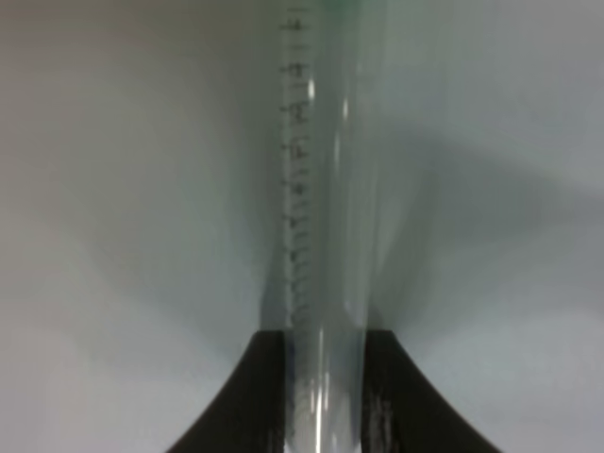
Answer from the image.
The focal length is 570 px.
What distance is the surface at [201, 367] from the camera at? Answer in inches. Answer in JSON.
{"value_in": 5.6}
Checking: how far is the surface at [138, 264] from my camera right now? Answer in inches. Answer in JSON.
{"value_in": 5.2}
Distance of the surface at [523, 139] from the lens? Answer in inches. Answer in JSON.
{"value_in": 4.6}
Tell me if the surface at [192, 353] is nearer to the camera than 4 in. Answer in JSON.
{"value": false}
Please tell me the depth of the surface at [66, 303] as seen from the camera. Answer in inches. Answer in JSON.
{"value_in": 5.4}
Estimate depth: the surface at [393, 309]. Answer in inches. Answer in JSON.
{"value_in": 5.2}
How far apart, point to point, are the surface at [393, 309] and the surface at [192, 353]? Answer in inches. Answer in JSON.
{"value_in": 2.0}
